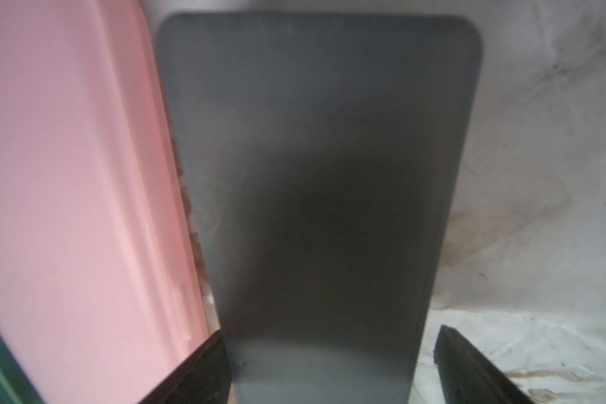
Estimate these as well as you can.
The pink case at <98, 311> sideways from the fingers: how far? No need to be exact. 9 cm left
